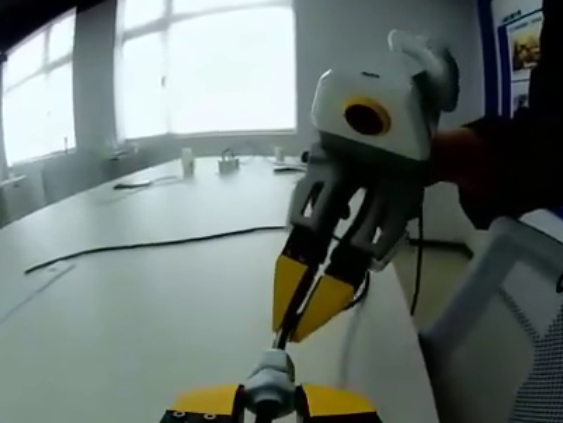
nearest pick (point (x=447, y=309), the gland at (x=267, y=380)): gland at (x=267, y=380)
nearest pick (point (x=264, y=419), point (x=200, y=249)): point (x=264, y=419)
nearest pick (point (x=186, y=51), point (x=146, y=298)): point (x=146, y=298)
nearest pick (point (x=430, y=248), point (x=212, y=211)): point (x=212, y=211)
